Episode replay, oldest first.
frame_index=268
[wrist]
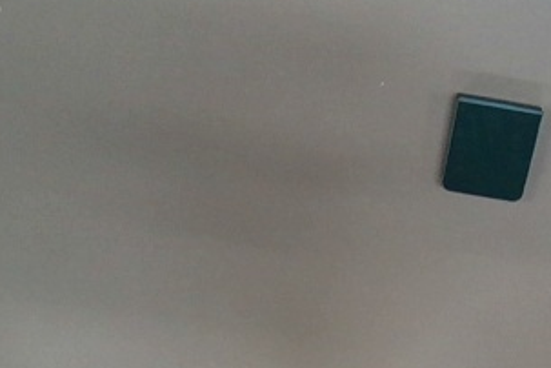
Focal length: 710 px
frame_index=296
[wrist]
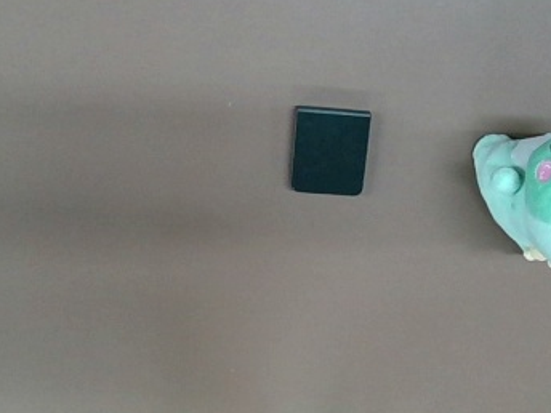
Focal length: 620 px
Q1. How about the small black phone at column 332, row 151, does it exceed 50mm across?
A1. Yes

